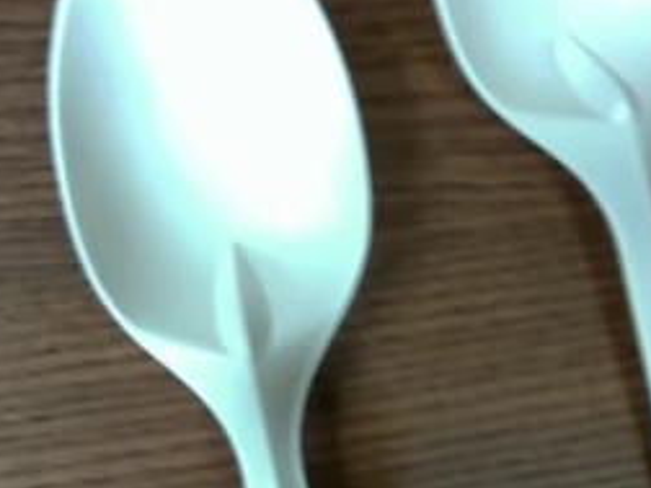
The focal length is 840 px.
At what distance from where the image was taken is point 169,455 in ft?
0.364

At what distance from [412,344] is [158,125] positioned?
44 millimetres

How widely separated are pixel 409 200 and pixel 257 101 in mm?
26

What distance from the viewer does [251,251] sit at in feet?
0.346

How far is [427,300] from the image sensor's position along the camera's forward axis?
0.116m

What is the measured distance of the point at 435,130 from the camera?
0.117m

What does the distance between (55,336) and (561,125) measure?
2.84 inches

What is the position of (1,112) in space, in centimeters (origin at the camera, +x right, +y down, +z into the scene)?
(-4.2, -1.7, 11.1)

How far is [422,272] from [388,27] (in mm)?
34

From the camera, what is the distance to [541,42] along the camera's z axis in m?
0.111

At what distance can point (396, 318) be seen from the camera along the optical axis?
0.115m

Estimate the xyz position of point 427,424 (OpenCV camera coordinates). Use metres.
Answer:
(0.014, 0.025, 0.115)

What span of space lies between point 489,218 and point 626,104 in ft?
0.075

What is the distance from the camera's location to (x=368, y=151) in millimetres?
116

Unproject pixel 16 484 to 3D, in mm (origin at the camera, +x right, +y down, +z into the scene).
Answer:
(-41, 32, 109)

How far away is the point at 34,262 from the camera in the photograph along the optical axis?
0.362 ft

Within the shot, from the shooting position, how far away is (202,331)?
0.341ft
